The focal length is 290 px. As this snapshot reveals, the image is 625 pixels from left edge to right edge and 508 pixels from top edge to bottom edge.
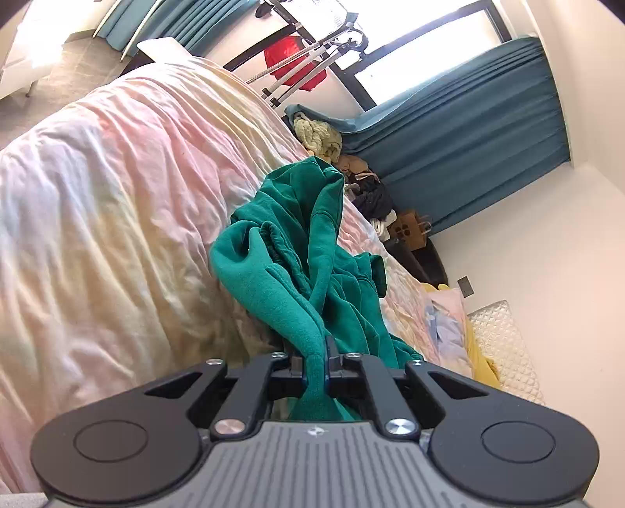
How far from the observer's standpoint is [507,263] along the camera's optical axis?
1933mm

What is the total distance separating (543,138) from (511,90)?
1.894ft

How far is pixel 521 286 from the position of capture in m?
1.75

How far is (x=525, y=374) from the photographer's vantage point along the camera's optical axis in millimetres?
1360

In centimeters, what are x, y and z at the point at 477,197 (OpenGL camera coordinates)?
(144.4, 61.9, -229.9)

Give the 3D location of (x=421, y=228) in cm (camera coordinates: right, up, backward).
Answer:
(81.9, 29.9, -219.9)

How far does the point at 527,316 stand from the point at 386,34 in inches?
85.76

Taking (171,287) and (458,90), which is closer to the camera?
(171,287)

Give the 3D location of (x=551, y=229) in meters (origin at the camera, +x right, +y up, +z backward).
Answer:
(1.867, 0.296, -1.765)

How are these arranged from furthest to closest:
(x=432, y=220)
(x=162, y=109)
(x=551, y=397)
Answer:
(x=432, y=220), (x=551, y=397), (x=162, y=109)

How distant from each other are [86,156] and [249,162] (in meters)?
0.37

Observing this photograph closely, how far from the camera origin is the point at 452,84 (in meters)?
1.56

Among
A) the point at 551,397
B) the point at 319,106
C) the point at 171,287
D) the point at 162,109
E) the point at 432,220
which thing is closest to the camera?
the point at 171,287

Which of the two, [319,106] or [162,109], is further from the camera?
[319,106]

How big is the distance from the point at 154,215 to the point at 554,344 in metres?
2.08

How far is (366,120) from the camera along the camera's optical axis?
180.4 cm

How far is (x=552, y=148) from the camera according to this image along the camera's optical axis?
1.80 metres

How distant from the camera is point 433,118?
1.76 metres

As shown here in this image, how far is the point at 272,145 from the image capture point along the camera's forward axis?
695 mm

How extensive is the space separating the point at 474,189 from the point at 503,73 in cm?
108.4

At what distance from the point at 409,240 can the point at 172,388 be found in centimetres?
229.4

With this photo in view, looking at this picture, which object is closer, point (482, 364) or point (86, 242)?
point (86, 242)

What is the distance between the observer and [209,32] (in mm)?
1246
